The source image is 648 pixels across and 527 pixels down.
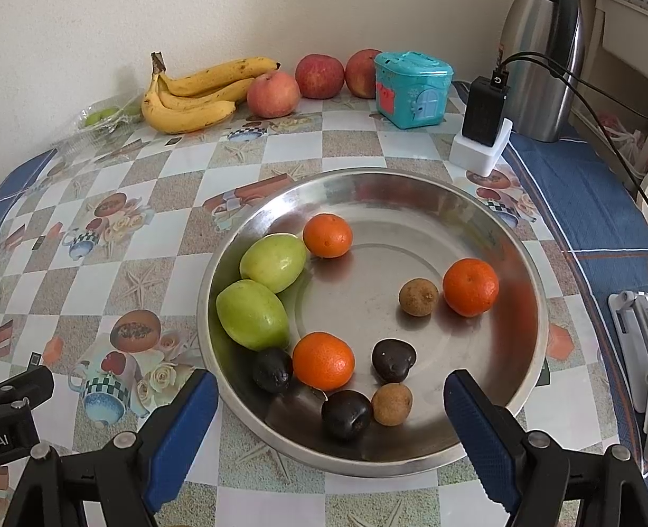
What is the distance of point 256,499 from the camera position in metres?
0.150

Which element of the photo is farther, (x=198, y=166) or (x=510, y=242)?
(x=198, y=166)

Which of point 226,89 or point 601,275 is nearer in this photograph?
point 601,275

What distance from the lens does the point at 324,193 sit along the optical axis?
0.272m

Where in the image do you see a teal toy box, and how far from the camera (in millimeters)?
(412, 90), 327 millimeters

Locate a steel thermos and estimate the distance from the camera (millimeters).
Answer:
(531, 99), 342 millimeters

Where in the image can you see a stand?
(635, 344)

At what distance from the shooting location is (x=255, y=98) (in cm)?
38.3

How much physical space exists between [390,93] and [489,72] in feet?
0.932

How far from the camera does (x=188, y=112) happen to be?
0.399 meters

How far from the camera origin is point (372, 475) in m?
0.131

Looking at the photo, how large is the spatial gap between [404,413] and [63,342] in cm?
29.6

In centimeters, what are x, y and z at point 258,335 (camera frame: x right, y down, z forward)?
(-4.0, 4.3, 18.9)

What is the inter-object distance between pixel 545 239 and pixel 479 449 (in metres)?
0.254

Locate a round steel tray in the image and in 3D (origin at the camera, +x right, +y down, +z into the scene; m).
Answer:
(499, 219), at (0.138, -0.036, 0.227)

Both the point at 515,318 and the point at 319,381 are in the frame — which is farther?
the point at 515,318

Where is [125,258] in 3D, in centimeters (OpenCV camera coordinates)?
(-19.7, -0.8, 27.8)

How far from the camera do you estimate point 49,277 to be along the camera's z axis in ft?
0.909

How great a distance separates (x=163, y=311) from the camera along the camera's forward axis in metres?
0.238

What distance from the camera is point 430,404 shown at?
7.09 inches

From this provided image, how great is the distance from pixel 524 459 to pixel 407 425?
0.122 m

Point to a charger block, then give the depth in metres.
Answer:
[486, 132], 0.287 metres
